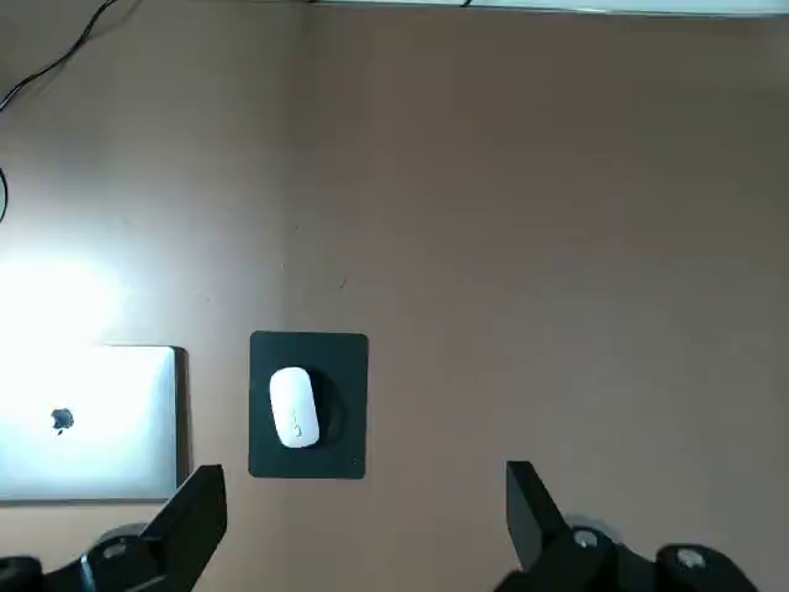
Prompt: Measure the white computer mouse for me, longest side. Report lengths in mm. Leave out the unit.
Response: 108

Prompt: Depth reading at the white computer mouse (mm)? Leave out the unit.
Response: 639

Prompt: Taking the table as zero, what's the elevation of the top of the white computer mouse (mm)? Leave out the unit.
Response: 31

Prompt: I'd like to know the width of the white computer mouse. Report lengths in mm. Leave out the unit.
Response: 56

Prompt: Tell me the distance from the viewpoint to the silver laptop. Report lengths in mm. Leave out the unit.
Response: 651

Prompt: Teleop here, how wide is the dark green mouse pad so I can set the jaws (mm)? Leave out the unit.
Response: 164

